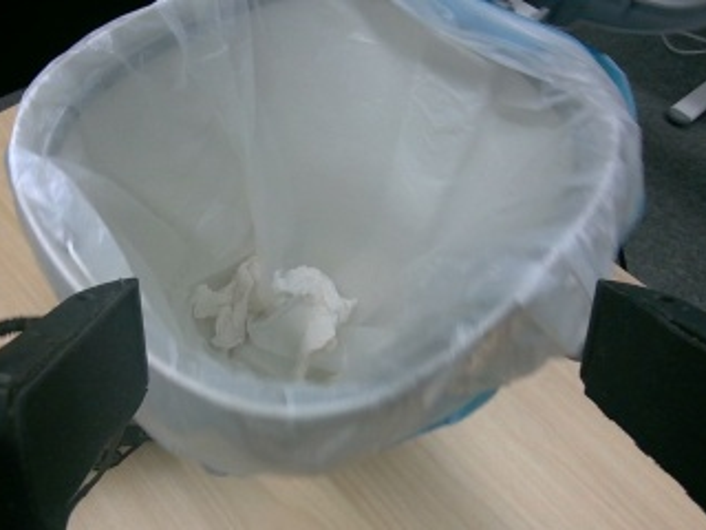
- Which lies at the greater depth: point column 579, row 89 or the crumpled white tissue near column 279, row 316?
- I think the crumpled white tissue near column 279, row 316.
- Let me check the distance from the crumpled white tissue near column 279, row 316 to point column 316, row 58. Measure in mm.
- It's about 183 mm.
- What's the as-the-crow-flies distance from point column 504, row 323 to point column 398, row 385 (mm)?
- ~38 mm
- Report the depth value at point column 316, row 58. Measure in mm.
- It's 258 mm away.
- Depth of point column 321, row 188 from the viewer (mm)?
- Looks like 318 mm.
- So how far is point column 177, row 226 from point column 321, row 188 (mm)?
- Estimated: 95 mm.
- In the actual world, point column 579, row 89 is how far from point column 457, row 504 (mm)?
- roughly 277 mm
